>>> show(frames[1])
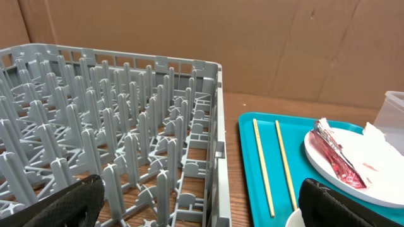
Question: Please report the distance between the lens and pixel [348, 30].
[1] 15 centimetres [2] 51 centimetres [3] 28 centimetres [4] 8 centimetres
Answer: [2]

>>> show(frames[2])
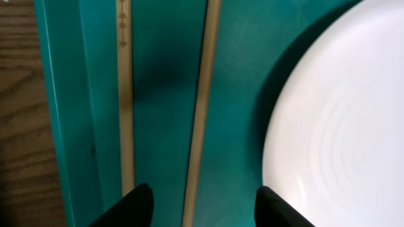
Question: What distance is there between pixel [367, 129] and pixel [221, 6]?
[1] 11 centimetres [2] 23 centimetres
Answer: [1]

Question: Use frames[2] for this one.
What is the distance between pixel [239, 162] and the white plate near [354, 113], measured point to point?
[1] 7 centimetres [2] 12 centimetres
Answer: [1]

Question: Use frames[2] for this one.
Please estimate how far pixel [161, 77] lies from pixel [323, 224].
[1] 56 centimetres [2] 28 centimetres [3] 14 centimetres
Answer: [3]

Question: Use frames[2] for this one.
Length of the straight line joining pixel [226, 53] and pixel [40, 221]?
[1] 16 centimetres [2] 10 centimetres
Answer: [1]

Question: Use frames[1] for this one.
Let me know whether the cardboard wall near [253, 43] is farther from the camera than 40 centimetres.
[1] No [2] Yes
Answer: [2]

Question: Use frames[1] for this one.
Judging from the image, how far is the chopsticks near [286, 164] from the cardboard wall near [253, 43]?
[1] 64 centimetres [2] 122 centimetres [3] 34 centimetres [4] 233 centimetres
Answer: [3]

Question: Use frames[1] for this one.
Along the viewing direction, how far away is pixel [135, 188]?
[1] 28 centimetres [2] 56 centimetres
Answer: [1]

